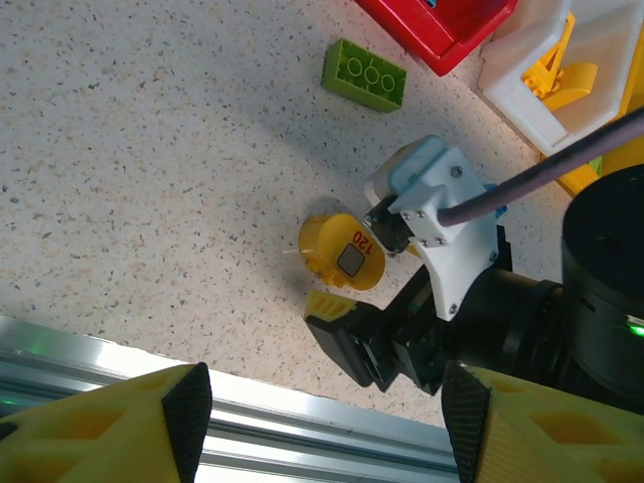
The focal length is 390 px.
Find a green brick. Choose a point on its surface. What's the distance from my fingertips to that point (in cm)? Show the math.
Where the fingertips would meet: pixel (327, 384), depth ≈ 9.3 cm
Green brick: pixel (364, 75), depth ≈ 29.3 cm
Ahead = object depth - fingertip depth = 29.3 - 9.3 = 20.0 cm
Right of the fingertips ≈ 3.1 cm
Down from the fingertips ≈ -15.8 cm
Distance = √(ahead² + right² + down²) = √(20.0² + 3.1² + (-15.8)²) = 25.7 cm
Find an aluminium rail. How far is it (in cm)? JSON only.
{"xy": [111, 357], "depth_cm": 23.3}
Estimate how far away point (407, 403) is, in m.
0.350
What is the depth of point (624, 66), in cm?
38.0
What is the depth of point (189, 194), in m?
0.252
